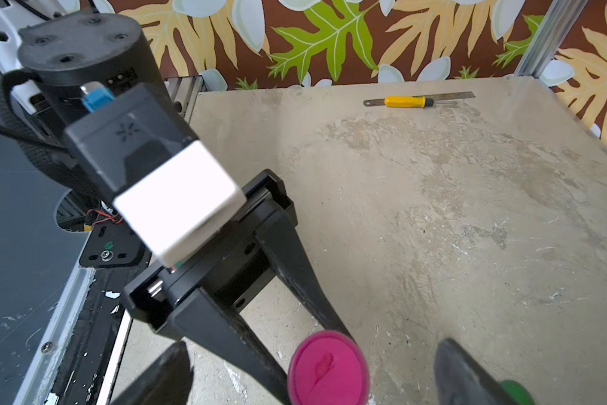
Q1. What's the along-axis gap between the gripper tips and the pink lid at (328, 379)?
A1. About 0.009 metres along the axis.

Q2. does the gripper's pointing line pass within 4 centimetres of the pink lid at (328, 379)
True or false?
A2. True

